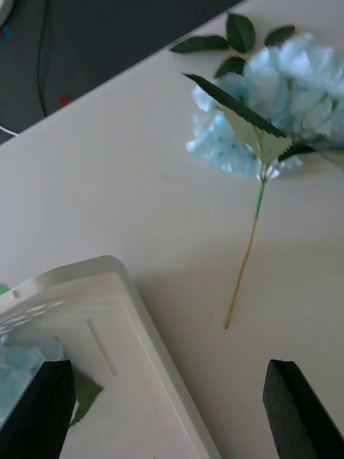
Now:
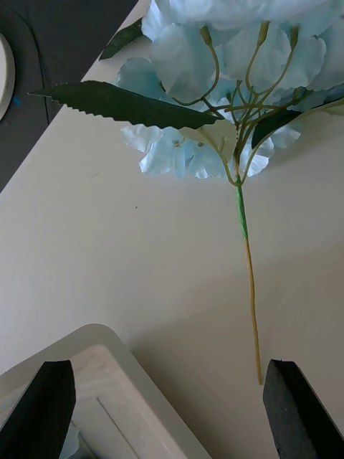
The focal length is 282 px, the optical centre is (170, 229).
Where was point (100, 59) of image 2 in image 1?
[171, 50]
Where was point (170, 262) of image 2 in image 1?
[182, 225]
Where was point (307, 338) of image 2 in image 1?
[265, 302]
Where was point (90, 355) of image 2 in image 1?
[102, 280]
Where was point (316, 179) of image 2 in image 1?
[302, 196]
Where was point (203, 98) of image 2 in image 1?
[269, 119]
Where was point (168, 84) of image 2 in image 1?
[252, 101]
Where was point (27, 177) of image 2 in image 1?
[71, 120]
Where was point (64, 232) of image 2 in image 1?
[94, 177]
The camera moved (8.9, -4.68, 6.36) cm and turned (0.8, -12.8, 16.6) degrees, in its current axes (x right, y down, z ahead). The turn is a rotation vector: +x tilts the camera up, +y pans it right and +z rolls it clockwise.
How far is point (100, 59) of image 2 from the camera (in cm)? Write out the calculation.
Match in image 1: (171, 50)
Lens distortion: small
With the camera's turn undone = (171, 50) rotated by (-0.8, 12.8, -16.6) degrees = (183, 53)
Disparity in x = 183 - 100 = 83 px
Pixels from centre = 183 - 170 = 13 px
Depth = (focal length * move right - pixels from centre * move ahead) / disparity = (282 * 8.9 - 13 * 6.36) / 83 = (2509.8 - 82.68) / 83 = 2427.12 / 83 = 29.2 cm
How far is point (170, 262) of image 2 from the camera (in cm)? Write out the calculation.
Match in image 1: (182, 225)
Lens distortion: small
With the camera's turn undone = (182, 225) rotated by (-0.8, 12.8, -16.6) degrees = (245, 216)
Disparity in x = 245 - 170 = 75 px
Pixels from centre = 245 - 170 = 75 px
Depth = (focal length * move right - pixels from centre * move ahead) / disparity = (282 * 8.9 - 75 * 6.36) / 75 = (2509.8 - 477) / 75 = 2032.8 / 75 = 27.1 cm
